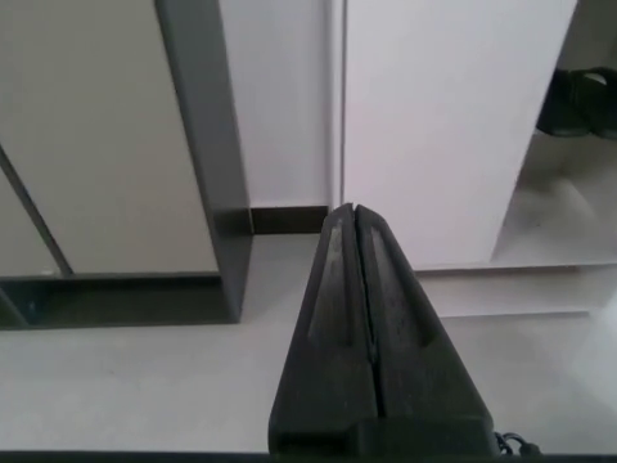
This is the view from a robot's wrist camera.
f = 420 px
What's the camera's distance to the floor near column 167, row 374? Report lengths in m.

0.793 m.

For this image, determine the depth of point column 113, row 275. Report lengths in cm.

77.0 cm.

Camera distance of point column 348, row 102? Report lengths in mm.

576 mm.

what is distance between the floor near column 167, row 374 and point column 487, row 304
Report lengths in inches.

26.0 in.

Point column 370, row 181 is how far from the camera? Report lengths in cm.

65.6 cm.

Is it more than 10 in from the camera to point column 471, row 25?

Yes.

